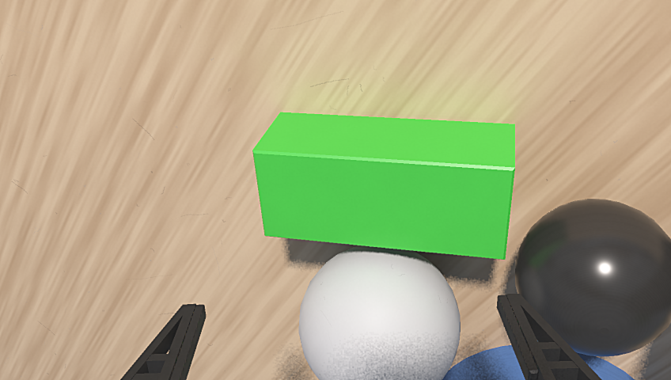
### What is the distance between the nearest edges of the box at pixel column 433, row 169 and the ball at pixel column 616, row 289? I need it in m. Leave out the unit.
0.005

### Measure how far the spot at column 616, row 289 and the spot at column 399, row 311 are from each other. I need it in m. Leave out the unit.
0.074

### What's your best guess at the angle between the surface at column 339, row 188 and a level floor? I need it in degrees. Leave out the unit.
0

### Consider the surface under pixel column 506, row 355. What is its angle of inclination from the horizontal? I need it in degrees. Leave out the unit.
90

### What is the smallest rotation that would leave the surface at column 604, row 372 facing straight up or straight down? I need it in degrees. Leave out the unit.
90

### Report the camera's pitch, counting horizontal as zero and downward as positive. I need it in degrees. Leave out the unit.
55

